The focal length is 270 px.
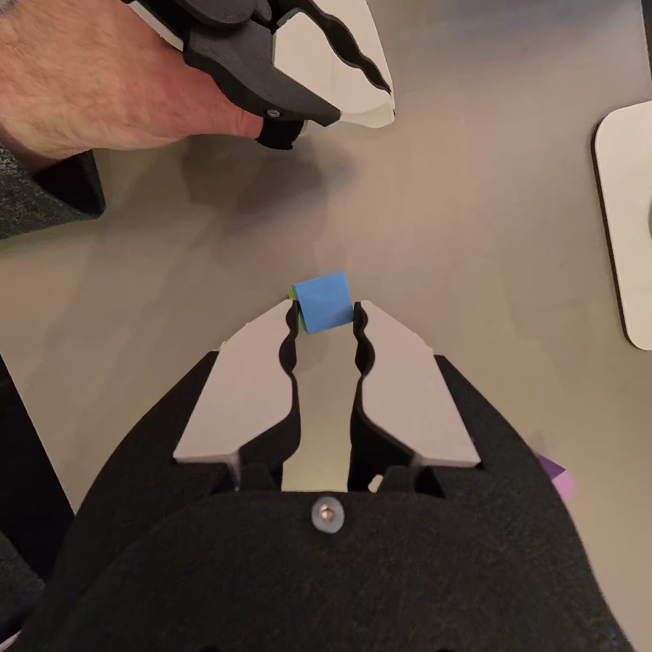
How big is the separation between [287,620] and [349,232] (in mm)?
217

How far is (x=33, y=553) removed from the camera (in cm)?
22.9

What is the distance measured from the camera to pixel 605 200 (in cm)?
25.0

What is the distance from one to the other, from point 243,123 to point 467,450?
0.557 feet

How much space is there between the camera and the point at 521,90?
233 mm

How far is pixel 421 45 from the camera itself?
21.6cm

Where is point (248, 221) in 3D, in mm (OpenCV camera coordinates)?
(-58, -79, 207)

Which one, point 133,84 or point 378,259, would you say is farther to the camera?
point 378,259

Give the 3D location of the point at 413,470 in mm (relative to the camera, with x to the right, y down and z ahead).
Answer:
(20, 33, 62)

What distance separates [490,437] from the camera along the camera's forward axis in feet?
0.220

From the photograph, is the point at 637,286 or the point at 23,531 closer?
the point at 23,531

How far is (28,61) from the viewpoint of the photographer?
12.0 cm

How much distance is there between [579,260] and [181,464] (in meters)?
0.344

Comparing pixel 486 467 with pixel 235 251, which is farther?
pixel 235 251

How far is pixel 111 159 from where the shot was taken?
18.9 centimetres

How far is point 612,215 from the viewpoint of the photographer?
0.252 meters

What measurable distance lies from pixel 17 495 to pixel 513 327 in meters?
0.441

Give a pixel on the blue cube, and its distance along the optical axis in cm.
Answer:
(323, 303), 13.2 cm
